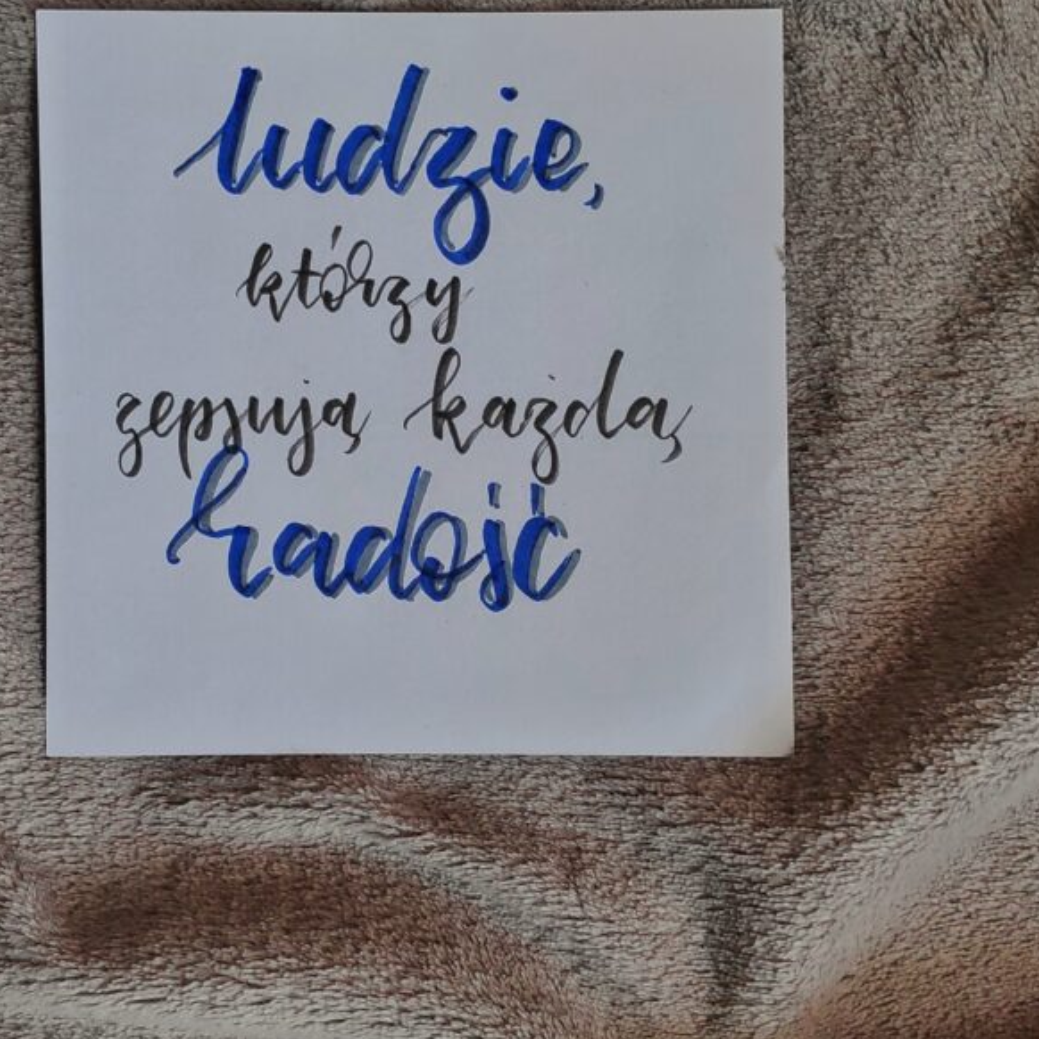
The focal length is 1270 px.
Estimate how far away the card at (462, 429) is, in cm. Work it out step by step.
Endpoints: (41, 382), (788, 382)
True size ≈ 8.9 cm
Size in pixels = 788 - 41 = 747 px
Depth = focal length · true size / size in pixels = 1270 · 8.9 / 747 = 15.1 cm
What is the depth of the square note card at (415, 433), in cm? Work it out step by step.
Endpoints: (41, 386), (789, 386)
True size ≈ 8.9 cm
Size in pixels = 789 - 41 = 748 px
Depth = focal length · true size / size in pixels = 1270 · 8.9 / 748 = 15.1 cm
